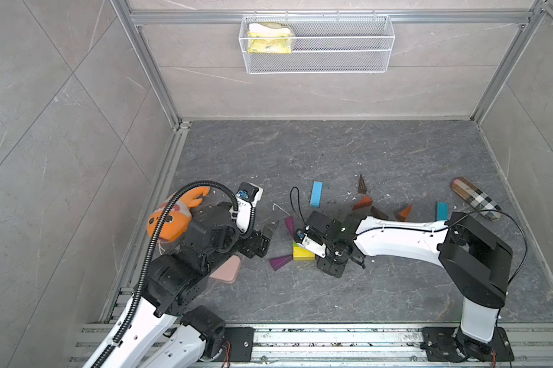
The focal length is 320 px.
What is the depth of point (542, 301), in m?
0.82
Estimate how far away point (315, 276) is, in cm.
85.8
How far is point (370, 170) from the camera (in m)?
1.08
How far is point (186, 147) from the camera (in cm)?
115.5
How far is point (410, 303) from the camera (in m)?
0.81
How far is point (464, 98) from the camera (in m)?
1.21
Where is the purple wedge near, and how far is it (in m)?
(277, 263), 0.858 m
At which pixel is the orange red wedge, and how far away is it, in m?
(366, 201), 0.971 m
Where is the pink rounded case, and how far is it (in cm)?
(229, 272), 83.9 cm
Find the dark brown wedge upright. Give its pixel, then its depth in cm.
(362, 188), 100.4 cm
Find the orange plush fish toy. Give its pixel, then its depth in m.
(180, 214), 0.884 m
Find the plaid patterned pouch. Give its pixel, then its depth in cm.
(480, 202), 96.8 cm
